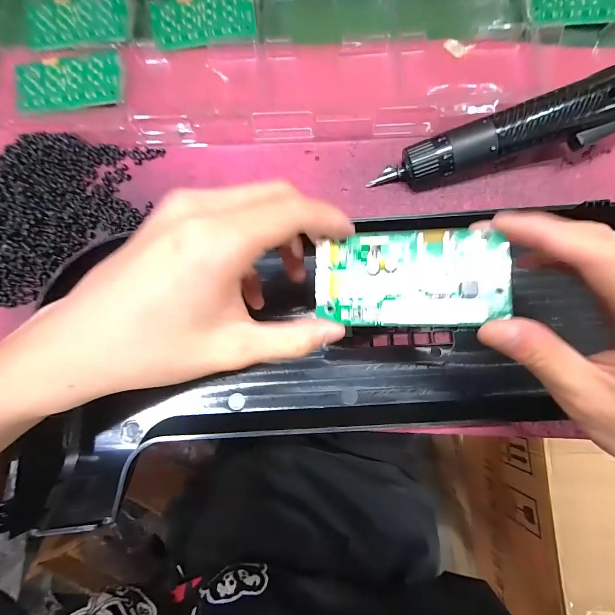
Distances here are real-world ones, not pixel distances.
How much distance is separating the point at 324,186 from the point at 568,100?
178 mm

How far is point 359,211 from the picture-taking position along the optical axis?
0.264 meters

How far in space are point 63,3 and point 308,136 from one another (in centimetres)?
25.9

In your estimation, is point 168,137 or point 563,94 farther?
point 168,137

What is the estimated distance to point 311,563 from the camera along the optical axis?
11.98 inches

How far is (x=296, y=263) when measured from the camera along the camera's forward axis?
18.9cm

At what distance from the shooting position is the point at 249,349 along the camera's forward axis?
5.82 inches

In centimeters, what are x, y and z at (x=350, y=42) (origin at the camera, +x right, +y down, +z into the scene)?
(3.9, -23.9, 29.5)

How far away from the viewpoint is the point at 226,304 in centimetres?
13.5

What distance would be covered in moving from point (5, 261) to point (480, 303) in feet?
1.092

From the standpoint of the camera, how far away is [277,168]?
0.275m

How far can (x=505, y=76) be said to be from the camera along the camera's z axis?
0.283 meters

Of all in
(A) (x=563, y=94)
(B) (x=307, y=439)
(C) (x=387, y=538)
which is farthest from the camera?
(B) (x=307, y=439)

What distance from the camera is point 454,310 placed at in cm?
16.1

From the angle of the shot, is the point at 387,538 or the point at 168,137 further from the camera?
the point at 387,538

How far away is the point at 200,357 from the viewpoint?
0.137m

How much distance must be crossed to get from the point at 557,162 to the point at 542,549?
50.9 centimetres

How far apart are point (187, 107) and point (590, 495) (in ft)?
2.203

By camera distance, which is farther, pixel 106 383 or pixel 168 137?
pixel 168 137

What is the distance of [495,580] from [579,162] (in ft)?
2.241

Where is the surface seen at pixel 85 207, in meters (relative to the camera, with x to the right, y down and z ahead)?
(-0.181, -0.082, 0.272)

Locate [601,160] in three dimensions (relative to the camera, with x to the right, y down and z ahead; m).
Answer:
(0.241, -0.120, 0.262)

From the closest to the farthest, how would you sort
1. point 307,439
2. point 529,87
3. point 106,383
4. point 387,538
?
point 106,383, point 529,87, point 387,538, point 307,439
